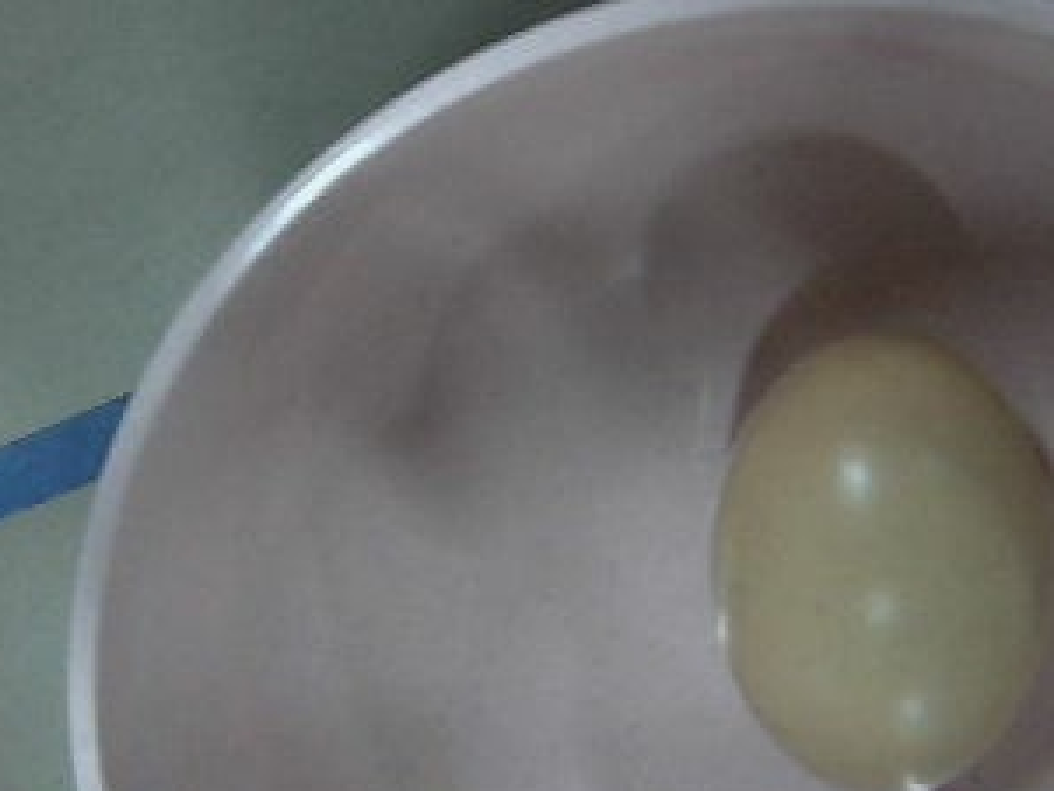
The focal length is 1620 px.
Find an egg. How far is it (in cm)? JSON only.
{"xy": [891, 491], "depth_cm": 19.0}
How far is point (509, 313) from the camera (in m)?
0.216
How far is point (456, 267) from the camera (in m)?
0.206
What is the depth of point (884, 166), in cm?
20.4
